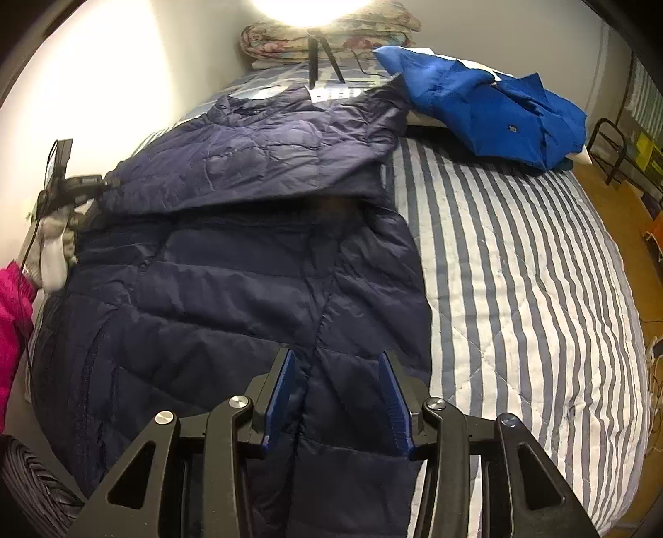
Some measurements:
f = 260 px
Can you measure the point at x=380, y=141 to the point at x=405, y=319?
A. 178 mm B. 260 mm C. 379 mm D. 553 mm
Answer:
A
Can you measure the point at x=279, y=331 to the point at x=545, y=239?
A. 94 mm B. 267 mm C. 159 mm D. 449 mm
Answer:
B
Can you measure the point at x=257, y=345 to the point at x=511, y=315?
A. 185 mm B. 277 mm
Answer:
A
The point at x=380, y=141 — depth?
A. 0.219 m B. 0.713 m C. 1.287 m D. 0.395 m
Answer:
A
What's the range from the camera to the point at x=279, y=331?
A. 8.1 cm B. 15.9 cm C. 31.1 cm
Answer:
B
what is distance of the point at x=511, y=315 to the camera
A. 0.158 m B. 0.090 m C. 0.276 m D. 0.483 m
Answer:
A
